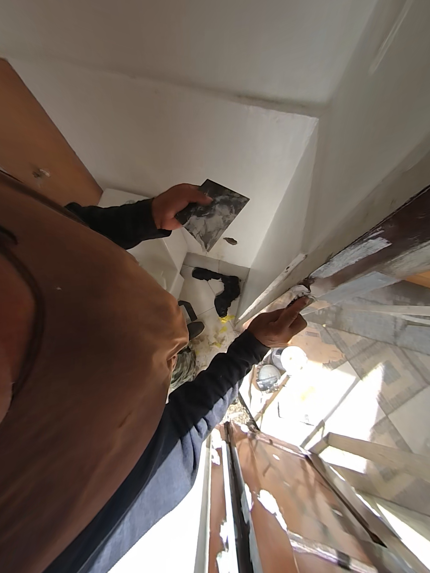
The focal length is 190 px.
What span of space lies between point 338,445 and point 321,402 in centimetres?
24.3

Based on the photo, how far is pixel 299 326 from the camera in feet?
1.198

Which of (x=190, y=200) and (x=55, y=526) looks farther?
(x=190, y=200)

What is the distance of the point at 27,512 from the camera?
0.435 ft

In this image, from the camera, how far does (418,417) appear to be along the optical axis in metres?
1.469

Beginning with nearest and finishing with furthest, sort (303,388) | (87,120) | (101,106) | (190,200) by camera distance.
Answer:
(190,200)
(101,106)
(87,120)
(303,388)

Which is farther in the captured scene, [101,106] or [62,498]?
[101,106]

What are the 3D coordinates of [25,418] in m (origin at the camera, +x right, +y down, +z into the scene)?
(-0.136, 0.095, 0.136)

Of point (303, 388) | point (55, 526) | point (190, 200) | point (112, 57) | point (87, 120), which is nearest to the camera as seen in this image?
point (55, 526)

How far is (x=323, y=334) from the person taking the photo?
152.3 cm

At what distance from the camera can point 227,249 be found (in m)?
1.174

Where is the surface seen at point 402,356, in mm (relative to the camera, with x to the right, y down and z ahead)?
(1490, 558, 1499)

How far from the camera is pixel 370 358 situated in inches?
58.36

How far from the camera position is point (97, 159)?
81.5 centimetres

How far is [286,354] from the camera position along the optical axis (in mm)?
1292

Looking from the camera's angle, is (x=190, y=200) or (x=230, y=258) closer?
(x=190, y=200)

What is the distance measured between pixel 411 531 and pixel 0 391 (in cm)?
185.6

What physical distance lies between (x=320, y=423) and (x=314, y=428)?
0.061 metres

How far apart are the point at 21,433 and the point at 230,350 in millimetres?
324

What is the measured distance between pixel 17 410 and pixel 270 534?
0.786 metres

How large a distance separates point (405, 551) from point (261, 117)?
1.418 meters

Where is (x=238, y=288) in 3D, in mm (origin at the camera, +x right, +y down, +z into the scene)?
(192, 17, 1549)

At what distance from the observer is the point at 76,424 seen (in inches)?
6.61
